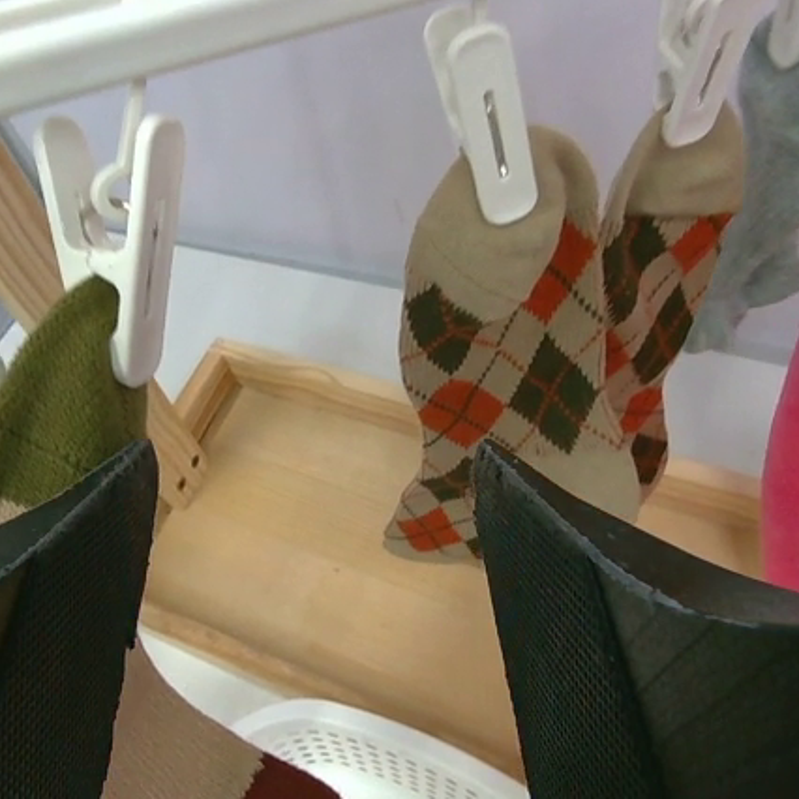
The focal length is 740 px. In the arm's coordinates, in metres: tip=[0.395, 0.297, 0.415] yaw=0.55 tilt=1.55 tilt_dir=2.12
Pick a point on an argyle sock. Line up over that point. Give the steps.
Argyle sock: at (674, 197)
Spot straight below the gripper: (429, 757)
Offset right in the image ≈ 0.102 m
Offset up in the image ≈ 0.088 m
Image right, in the arm's axes = (cos(yaw), sin(yaw)) = (cos(0.55), sin(0.55)) = (0.853, 0.523)
Image up, in the arm's axes = (-sin(yaw), cos(yaw)) = (-0.523, 0.853)
Move = offset right * image right + offset up * image up = 0.102 * (0.853, 0.523) + 0.088 * (-0.523, 0.853) = (0.041, 0.128) m
Goal = tip + move = (0.395, 0.297) + (0.041, 0.128) = (0.436, 0.425) m
Distance to move = sqrt(0.041^2 + 0.128^2) = 0.134 m
Lined up already (within 0.02 m)? 0.134 >= 0.02, so no
